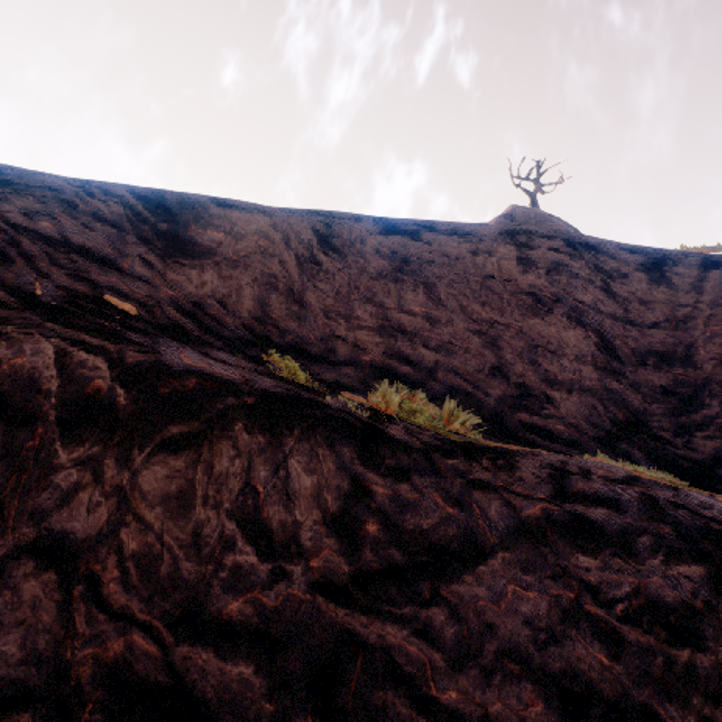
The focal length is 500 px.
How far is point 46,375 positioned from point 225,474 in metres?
1.31

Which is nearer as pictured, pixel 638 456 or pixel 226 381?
pixel 226 381

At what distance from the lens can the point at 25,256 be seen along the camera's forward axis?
4584 millimetres

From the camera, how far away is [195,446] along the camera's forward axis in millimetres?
3328

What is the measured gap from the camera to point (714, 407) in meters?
9.10

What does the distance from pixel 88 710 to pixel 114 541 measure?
767 millimetres

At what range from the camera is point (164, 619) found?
260cm

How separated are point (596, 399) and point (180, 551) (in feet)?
24.8

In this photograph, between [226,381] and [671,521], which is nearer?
[226,381]

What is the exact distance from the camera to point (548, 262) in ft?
35.6

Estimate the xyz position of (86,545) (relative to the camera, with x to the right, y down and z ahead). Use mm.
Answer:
(-1476, 978, 2631)

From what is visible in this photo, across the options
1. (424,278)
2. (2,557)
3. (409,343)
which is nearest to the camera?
(2,557)

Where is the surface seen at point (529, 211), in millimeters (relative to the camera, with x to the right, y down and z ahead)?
(7419, -6759, 22564)

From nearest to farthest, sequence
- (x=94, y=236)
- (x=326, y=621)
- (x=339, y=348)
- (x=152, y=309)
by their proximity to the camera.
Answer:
(x=326, y=621) → (x=152, y=309) → (x=94, y=236) → (x=339, y=348)

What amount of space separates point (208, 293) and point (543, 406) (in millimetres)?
5356

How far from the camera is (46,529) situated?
2.58m

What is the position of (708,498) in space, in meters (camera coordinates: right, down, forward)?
(3.58, 1.39, 5.67)

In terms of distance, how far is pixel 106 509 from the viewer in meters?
2.78

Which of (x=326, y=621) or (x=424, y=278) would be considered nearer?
(x=326, y=621)

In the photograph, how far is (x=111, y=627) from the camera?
2455 mm

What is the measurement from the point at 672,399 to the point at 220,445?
8.68 meters

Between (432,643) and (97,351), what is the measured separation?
2.83 metres

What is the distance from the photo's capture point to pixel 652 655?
3.49 meters
